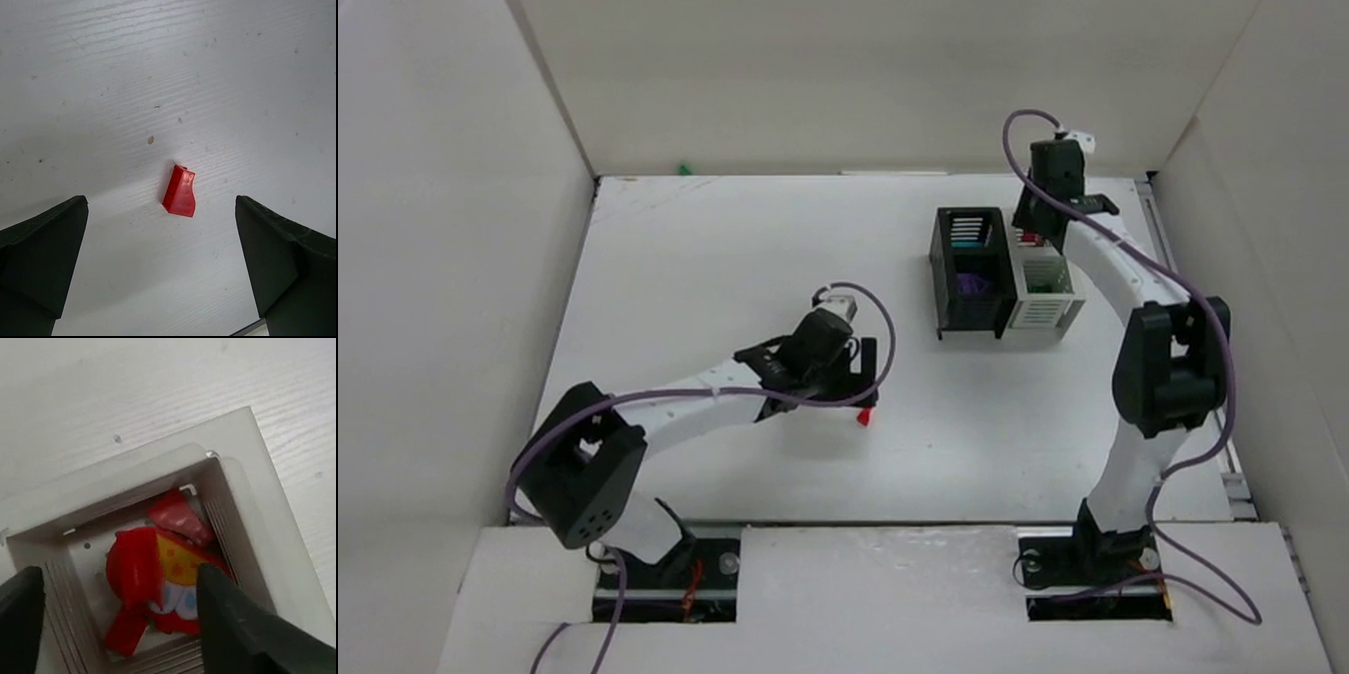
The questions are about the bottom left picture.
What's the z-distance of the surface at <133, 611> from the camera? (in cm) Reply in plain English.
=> Along the camera's viewing axis, the surface at <133, 611> is 26 cm out.
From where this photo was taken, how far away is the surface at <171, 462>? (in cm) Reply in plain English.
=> The surface at <171, 462> appears at a camera distance of 16 cm.
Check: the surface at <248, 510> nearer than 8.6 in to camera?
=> Yep.
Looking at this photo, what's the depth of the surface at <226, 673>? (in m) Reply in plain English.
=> The surface at <226, 673> appears at a camera distance of 0.10 m.
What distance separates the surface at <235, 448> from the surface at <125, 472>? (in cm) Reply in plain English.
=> A straight line from the surface at <235, 448> to the surface at <125, 472> would be 4 cm long.
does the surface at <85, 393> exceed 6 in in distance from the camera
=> Yep.
